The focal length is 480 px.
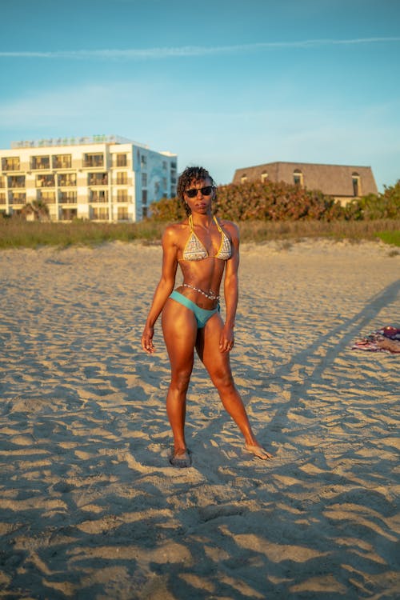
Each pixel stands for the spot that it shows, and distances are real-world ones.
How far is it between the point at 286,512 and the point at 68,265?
49.3 ft

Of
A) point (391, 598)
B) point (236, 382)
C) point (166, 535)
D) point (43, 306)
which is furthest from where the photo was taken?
point (43, 306)

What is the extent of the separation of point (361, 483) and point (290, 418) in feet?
3.96

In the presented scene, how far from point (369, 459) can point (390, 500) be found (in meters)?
0.57

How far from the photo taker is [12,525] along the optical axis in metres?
2.78

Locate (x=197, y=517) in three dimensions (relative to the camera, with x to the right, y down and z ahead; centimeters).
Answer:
(-2, 129, 285)

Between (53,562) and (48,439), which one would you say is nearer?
(53,562)

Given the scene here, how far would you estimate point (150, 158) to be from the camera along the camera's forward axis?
2559 inches

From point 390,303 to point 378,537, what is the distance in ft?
27.7

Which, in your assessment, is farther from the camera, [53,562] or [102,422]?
[102,422]

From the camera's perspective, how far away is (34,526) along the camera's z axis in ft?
9.04

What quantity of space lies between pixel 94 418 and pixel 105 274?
1113cm

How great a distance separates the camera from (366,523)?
9.20ft

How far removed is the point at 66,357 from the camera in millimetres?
6238

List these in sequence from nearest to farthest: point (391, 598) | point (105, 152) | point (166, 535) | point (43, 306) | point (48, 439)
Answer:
point (391, 598) → point (166, 535) → point (48, 439) → point (43, 306) → point (105, 152)

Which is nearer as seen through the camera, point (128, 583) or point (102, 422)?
point (128, 583)

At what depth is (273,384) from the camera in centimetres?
539

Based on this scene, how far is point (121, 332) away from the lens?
7.75 meters

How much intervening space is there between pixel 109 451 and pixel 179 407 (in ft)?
2.40

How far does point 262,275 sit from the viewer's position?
15.0 metres

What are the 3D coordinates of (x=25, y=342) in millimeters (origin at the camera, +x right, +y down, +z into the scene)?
(-2546, 612, 7020)

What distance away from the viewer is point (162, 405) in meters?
4.74

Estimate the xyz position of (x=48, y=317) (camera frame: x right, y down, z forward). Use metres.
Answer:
(-2.78, 0.32, 8.84)
